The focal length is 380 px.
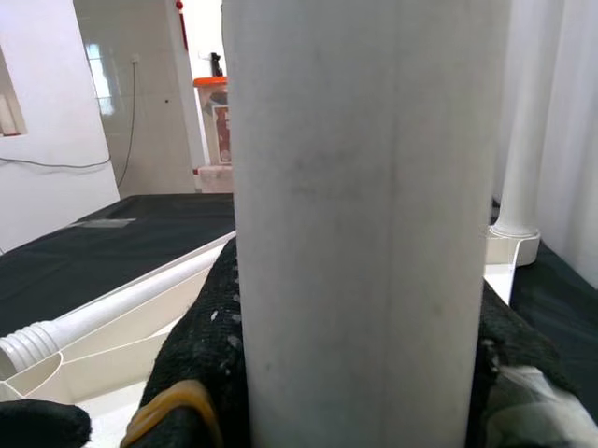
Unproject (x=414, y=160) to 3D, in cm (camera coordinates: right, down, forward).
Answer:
(1.6, -0.9, 5.4)

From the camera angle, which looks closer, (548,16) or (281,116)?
(281,116)

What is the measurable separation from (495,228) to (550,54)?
0.211 metres

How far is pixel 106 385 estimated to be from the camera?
29.4 cm

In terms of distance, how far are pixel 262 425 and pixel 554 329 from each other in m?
0.358

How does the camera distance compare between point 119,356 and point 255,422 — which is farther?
point 119,356

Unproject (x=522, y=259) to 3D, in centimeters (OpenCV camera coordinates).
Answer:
(26.0, 4.5, 43.8)

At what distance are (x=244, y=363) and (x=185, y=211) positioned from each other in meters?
0.765

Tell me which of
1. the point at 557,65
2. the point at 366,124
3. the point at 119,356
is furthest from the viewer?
the point at 557,65

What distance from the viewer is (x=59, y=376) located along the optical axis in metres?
0.284

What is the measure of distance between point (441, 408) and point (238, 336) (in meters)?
0.034

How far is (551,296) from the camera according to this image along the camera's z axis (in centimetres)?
37.5

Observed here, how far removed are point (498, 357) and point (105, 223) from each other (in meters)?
0.833

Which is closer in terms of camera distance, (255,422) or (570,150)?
(255,422)

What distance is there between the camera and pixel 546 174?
45.3cm

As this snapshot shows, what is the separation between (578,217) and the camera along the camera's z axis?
39.5 cm

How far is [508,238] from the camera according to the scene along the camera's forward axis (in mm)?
440

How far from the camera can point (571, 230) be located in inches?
16.02

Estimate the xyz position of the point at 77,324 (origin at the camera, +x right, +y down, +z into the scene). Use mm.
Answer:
(-197, 91, 330)

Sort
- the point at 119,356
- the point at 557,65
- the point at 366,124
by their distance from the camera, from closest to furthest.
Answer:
1. the point at 366,124
2. the point at 119,356
3. the point at 557,65

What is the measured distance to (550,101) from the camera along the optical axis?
44.1cm

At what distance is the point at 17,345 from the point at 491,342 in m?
0.348

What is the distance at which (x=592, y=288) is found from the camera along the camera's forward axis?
0.381 m
